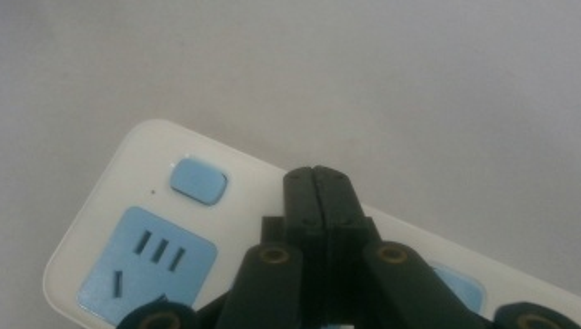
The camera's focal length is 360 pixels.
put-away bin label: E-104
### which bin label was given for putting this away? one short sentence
The bin label given is E-104.

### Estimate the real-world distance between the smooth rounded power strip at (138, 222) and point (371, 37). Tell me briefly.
Looks like 13.0 cm.

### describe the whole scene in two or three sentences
A black gripper with its fingers together reaches in from the bottom of the frame. Below it a white power strip with rounded corners and light blue parts lies at an angle on a plain pale grey surface. The picture is a bit soft and nothing else is on the surface in view.

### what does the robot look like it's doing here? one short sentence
It seems to be reaching over a power strip with its gripper closed, maybe to press something on it.

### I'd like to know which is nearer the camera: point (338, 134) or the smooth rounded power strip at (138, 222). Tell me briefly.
Going with the smooth rounded power strip at (138, 222).

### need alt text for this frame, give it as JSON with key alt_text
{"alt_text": "Closed black gripper over a white power strip with light blue parts on a plain grey surface"}

